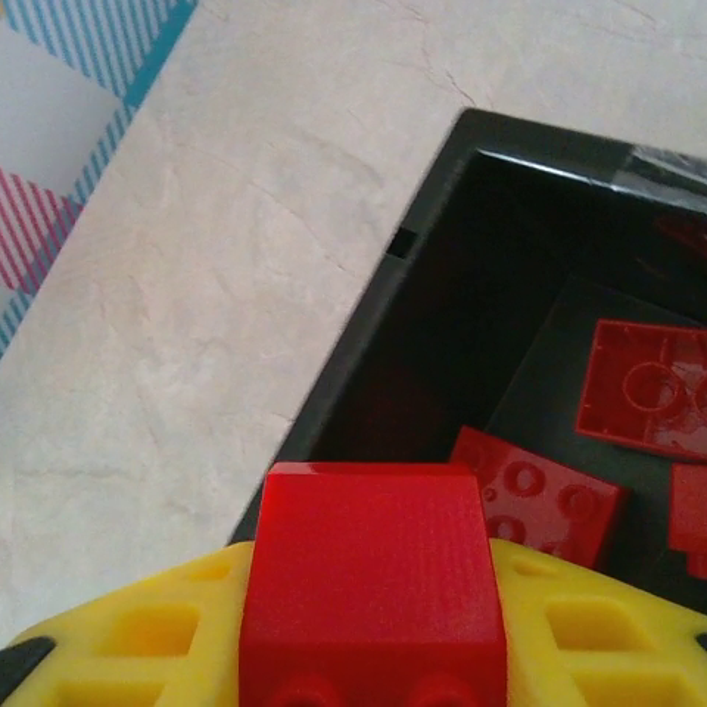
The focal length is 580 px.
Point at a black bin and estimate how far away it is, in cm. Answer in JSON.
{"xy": [376, 317], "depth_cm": 13.4}
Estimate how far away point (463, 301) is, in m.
0.148
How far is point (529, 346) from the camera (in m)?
0.186
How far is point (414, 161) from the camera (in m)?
0.241
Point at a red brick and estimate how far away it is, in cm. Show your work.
Location: (370, 553)
Opposite edges: (249, 585), (495, 585)
Size in pixels = 495 − 249 = 246 px
Actual size ≈ 2.9 cm
Distance from the camera = focal length × actual size / size in pixels = 580 × 2.9 / 246 = 6.8 cm
